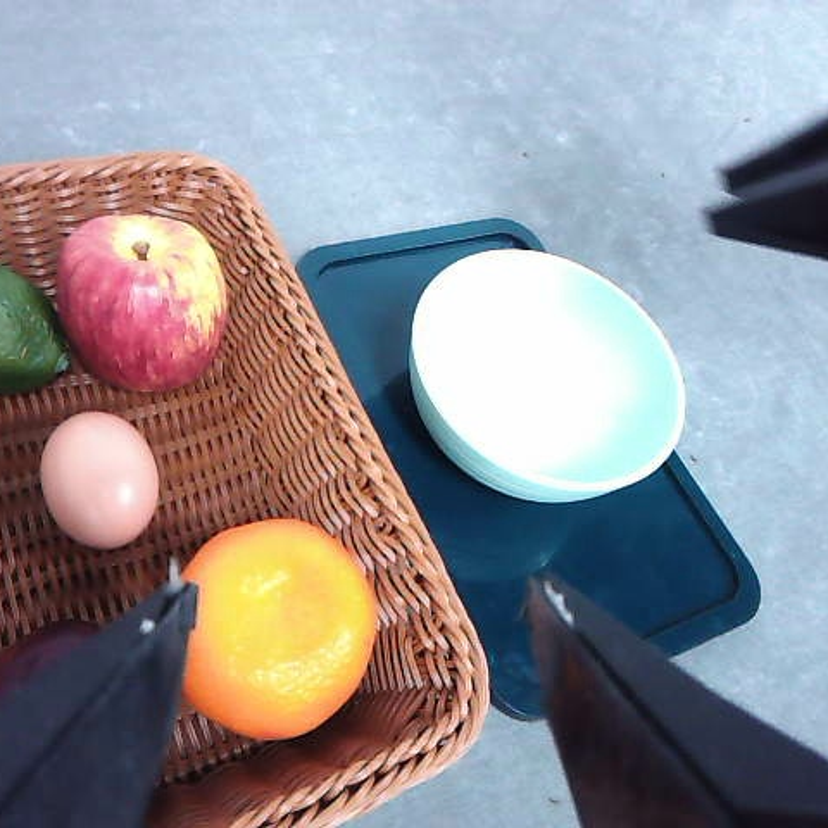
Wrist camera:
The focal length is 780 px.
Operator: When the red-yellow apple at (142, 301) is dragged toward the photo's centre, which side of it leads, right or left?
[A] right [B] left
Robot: A
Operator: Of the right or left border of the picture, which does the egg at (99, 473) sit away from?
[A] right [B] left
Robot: A
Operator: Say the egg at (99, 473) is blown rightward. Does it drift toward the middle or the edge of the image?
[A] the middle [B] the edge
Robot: A
